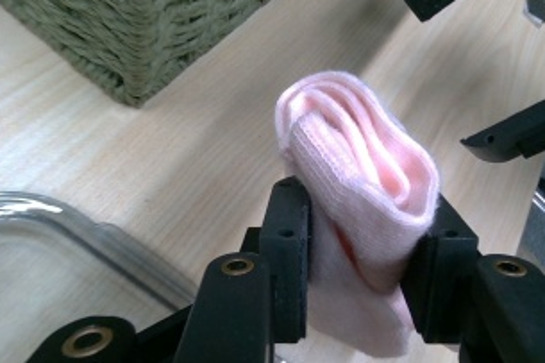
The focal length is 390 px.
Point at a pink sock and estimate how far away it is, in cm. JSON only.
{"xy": [363, 168], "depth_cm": 8.9}
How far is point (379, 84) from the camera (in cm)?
21.5
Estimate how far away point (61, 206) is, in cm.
13.1
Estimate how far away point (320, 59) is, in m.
0.20
